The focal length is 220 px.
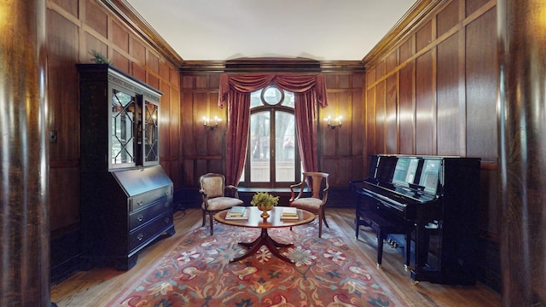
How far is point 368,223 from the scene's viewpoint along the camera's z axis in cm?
337

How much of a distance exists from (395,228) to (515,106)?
160cm

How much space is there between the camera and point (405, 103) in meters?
3.71

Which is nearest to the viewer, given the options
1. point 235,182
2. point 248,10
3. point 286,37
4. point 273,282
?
point 273,282

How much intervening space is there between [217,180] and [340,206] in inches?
112

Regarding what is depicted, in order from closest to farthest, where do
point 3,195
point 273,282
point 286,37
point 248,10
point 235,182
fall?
point 3,195, point 273,282, point 248,10, point 286,37, point 235,182

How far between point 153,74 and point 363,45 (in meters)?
4.07

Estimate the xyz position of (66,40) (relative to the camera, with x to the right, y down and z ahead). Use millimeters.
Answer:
(-2268, -1244, 2463)

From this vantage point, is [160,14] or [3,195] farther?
[160,14]

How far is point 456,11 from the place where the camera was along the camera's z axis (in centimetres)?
268

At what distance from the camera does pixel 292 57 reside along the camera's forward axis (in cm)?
489

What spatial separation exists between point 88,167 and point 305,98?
161 inches

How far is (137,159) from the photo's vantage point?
3053mm

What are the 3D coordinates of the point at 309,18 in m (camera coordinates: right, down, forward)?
(0.56, -2.08, 3.44)

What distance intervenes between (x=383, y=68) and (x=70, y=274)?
5.68 meters

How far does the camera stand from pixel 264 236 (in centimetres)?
282

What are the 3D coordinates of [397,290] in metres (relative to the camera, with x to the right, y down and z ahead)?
(1.19, 1.31, 2.14)

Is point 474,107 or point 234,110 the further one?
point 234,110

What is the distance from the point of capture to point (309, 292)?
209 cm

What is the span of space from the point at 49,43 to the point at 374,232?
4.80 meters

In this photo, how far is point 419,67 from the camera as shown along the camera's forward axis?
3.36 m

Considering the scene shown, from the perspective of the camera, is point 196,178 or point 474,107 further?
point 196,178

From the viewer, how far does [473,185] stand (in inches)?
88.3
